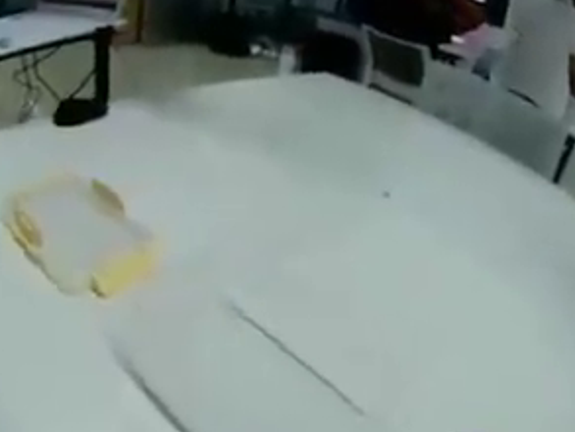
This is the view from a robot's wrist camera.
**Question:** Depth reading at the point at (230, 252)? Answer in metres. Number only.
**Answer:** 0.407

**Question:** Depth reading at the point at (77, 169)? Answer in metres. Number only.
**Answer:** 0.486

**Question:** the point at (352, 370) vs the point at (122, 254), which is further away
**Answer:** point at (122, 254)

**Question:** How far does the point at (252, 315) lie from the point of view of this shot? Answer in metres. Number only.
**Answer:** 0.342

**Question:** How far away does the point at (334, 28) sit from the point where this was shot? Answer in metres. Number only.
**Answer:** 4.323

